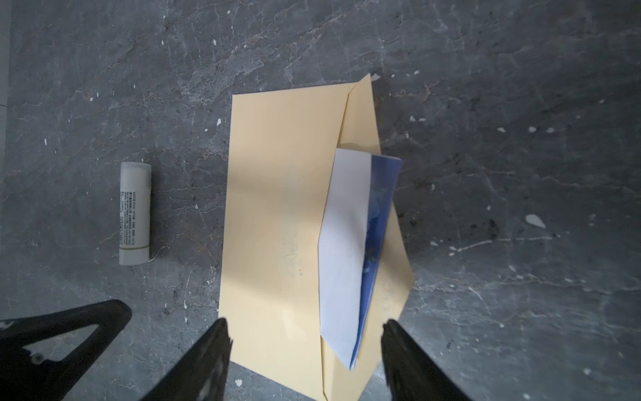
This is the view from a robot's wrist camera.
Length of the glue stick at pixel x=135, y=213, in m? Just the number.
0.096
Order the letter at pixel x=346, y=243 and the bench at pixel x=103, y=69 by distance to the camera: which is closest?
letter
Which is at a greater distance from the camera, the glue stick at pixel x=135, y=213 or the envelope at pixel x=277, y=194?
glue stick
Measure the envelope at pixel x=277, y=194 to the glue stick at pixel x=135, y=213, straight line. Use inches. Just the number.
6.0
